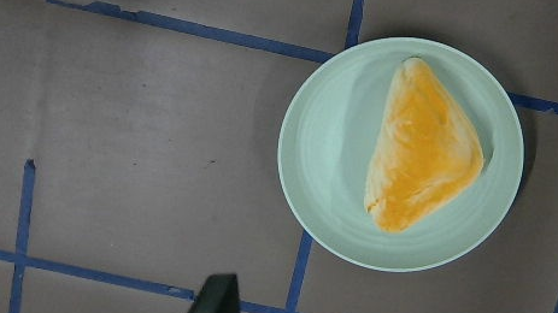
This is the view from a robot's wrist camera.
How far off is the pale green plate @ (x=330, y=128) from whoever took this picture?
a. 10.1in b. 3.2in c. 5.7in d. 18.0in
d
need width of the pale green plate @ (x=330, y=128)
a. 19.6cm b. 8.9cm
a
